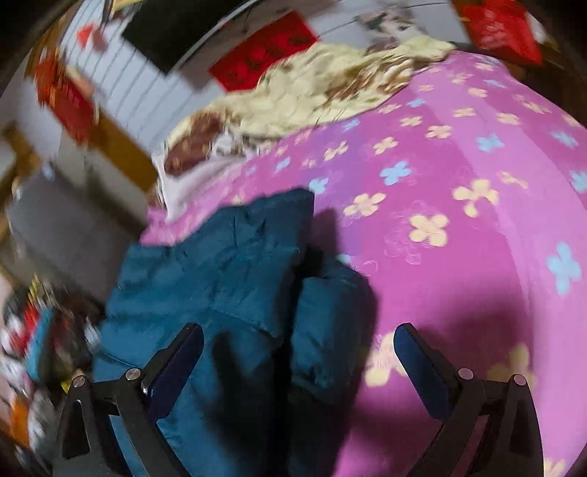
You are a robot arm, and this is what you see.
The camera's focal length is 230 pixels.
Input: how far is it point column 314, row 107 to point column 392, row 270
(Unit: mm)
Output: Around 657 millimetres, point to point.
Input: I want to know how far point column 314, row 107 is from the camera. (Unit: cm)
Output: That's 60.1 centimetres.
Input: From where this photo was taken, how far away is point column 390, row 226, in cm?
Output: It's about 19.3 centimetres away.
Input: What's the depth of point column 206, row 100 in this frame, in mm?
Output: 842 millimetres, roughly.
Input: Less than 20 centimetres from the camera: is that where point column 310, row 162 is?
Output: No.
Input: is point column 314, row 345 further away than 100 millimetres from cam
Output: Yes.
